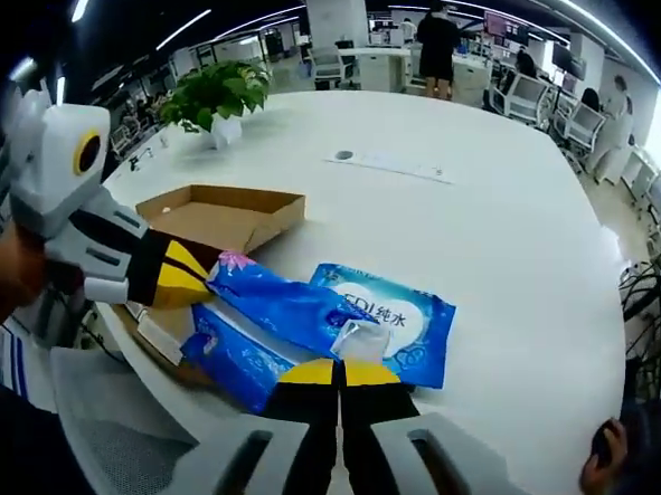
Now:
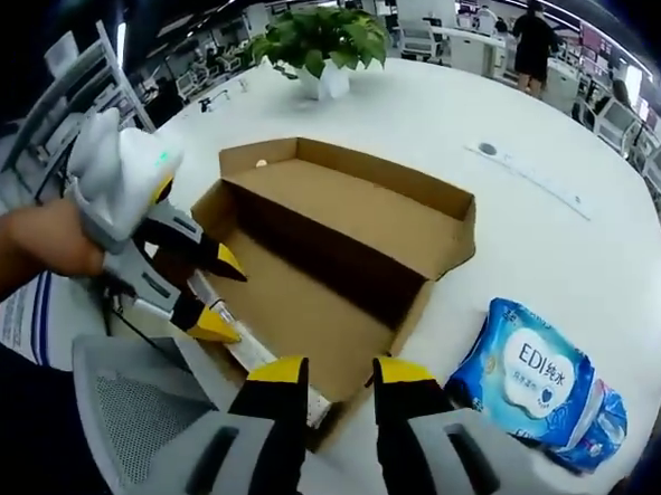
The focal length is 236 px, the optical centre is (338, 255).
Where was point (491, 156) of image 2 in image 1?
[347, 160]
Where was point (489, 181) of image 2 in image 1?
[339, 181]
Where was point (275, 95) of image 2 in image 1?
[185, 148]
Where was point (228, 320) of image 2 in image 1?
[150, 321]
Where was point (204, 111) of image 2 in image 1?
[132, 169]
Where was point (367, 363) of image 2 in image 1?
hidden
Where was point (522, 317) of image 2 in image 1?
[343, 274]
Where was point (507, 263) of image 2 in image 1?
[346, 240]
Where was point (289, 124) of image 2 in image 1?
[193, 174]
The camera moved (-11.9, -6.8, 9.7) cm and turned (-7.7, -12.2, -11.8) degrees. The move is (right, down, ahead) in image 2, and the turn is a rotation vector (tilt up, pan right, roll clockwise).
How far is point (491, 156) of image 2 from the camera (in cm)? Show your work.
Match in image 1: (347, 160)
Lens distortion: too large to triangulate
Estimated depth ~ 34.4 cm
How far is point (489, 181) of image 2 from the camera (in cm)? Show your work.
Match in image 1: (339, 181)
Lens distortion: too large to triangulate
Estimated depth ~ 31.4 cm
